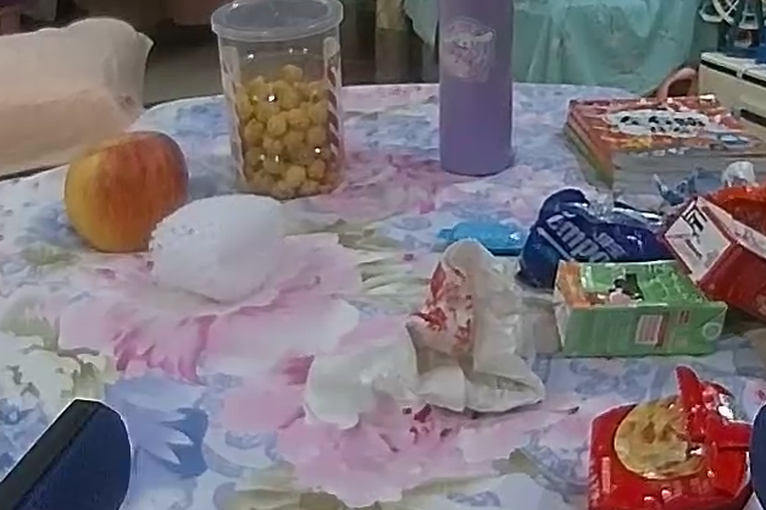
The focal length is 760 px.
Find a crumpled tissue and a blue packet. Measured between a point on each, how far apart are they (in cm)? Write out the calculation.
Crumpled tissue: at (436, 361), depth: about 32.7 cm
Blue packet: at (588, 231), depth: about 42.2 cm
Offset across the image: about 10.1 cm
Depth offset = 42.2 - 32.7 = 9.5 cm
Straight-line distance = sqrt(offset across the image^2 + depth offset^2) = sqrt(10.1^2 + 9.5^2) = 13.9 cm
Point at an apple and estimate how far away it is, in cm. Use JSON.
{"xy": [127, 190], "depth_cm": 47.3}
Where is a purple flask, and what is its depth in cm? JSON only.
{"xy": [475, 56], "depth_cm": 59.9}
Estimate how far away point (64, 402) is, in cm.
33.7
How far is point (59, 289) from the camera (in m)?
0.422
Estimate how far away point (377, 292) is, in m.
0.439
